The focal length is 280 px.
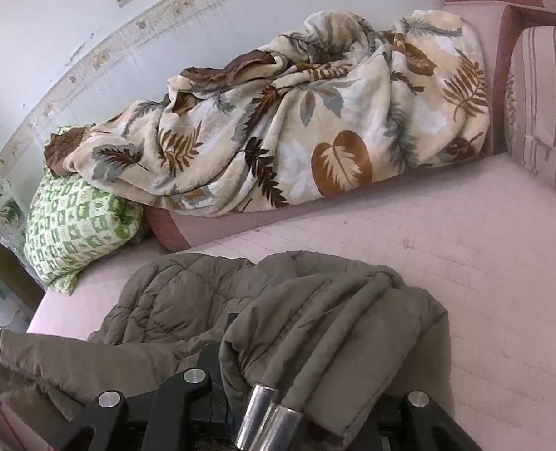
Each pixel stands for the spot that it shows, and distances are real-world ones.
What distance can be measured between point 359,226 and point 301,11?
0.594 meters

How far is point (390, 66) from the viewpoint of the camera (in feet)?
1.546

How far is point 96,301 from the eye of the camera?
545 millimetres

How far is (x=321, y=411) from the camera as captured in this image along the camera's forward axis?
0.195 ft

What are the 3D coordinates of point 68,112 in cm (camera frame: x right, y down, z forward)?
(-70.6, -41.3, 70.6)

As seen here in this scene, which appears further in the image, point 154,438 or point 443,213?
point 443,213

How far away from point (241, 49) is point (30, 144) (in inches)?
34.91

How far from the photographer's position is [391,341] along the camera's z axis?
72 mm

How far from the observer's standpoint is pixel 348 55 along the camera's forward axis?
0.547 metres

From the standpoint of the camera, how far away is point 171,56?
64.7cm

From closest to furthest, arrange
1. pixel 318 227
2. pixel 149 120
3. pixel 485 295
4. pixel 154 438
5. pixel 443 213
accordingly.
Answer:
pixel 154 438
pixel 485 295
pixel 443 213
pixel 318 227
pixel 149 120

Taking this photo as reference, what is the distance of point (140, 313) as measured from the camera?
268 millimetres

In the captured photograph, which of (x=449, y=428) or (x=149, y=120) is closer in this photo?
(x=449, y=428)

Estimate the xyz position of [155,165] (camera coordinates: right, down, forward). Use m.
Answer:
(-0.248, -0.127, 0.526)

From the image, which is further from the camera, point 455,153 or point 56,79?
point 56,79

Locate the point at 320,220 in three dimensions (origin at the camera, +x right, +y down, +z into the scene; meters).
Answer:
(0.078, -0.009, 0.514)

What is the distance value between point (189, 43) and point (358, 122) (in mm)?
528

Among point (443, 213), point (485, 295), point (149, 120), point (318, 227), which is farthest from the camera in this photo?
point (149, 120)

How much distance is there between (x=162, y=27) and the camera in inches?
23.46

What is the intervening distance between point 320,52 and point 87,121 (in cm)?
75.3

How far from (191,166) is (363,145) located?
0.338 meters

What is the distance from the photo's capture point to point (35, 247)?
23.52 inches

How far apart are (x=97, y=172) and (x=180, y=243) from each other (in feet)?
0.852
